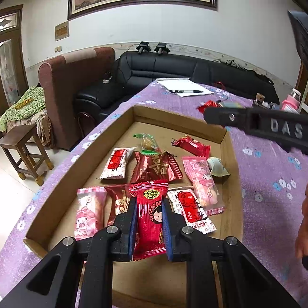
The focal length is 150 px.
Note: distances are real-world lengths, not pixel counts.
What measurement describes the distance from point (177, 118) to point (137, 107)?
0.087 metres

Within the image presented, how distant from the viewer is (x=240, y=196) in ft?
0.486

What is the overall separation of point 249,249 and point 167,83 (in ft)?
1.921

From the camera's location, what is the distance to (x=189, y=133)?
0.956 ft

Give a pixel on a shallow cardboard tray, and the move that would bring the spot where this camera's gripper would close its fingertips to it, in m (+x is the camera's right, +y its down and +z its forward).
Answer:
(175,119), offset (0.049, -0.111, 0.157)

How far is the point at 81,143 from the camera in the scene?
0.250m

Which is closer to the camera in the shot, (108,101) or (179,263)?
(179,263)

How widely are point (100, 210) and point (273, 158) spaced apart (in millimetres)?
378

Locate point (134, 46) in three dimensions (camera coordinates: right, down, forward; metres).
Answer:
(-0.209, -1.261, 1.340)

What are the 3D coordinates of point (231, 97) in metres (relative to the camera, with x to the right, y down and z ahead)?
(0.338, -0.249, 0.533)

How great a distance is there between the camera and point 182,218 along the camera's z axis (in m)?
0.089

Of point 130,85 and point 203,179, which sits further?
point 130,85

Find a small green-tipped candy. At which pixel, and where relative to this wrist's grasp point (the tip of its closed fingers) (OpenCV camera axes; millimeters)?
(147,143), offset (-5, -60, 100)

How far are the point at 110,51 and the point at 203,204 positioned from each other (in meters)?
1.834

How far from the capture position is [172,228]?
0.079 meters

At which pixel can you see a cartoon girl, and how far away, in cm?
(157,215), 10.5 cm

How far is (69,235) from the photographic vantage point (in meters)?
0.128

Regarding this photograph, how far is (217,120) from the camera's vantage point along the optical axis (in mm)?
126

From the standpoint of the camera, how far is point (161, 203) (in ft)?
0.361

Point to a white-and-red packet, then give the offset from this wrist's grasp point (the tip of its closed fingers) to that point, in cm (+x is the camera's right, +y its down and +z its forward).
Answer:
[116,163], offset (-4.6, -3.0, 6.7)

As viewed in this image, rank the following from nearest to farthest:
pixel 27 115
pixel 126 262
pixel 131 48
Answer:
pixel 126 262 → pixel 27 115 → pixel 131 48
